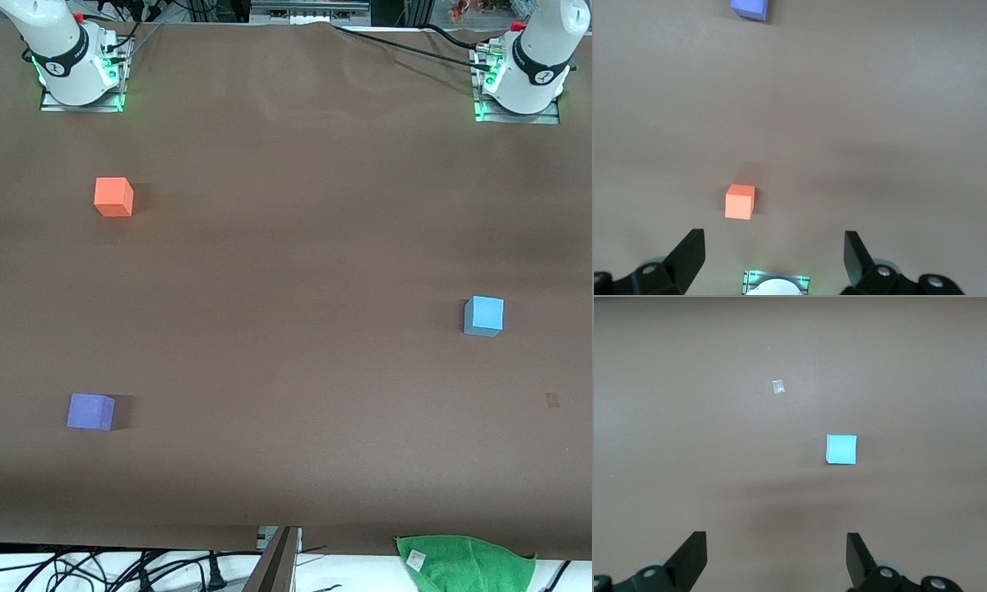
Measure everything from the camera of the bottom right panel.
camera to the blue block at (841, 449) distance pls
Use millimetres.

534 mm

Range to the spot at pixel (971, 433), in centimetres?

56.0 cm

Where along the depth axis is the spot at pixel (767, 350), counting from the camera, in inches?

22.0 in

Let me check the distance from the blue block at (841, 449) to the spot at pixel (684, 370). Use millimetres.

418 mm

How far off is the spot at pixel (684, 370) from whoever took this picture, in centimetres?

57.0 cm

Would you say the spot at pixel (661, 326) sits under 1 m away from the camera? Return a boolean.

true

